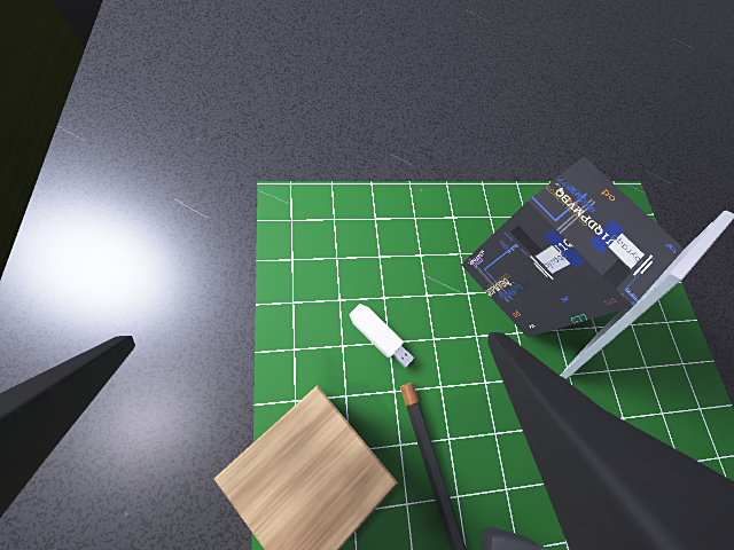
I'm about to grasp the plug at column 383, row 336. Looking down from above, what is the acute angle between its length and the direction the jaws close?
about 44°

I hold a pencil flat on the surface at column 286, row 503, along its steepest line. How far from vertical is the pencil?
about 90°

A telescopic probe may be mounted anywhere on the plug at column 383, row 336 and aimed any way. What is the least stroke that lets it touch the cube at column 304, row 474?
about 4.7 centimeters

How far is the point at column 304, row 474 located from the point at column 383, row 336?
about 9.8 centimeters

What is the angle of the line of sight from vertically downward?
about 21°

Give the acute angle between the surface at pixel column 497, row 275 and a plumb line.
about 0°

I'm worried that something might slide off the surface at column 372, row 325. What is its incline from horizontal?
about 1°

